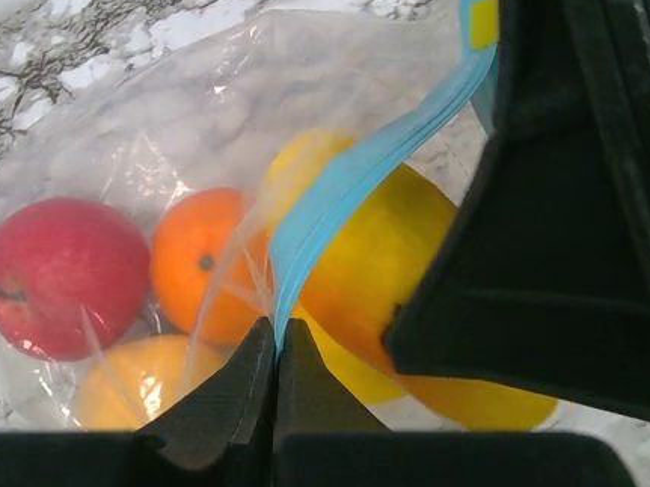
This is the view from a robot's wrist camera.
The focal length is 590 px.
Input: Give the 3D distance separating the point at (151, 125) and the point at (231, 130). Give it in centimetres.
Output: 5 cm.
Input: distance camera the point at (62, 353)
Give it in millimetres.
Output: 268 mm.
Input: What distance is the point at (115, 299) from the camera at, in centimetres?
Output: 27 cm.
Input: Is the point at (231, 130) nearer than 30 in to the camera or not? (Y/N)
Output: Y.
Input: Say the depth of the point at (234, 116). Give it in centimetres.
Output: 34 cm.
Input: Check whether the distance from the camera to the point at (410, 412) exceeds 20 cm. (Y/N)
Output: Y.
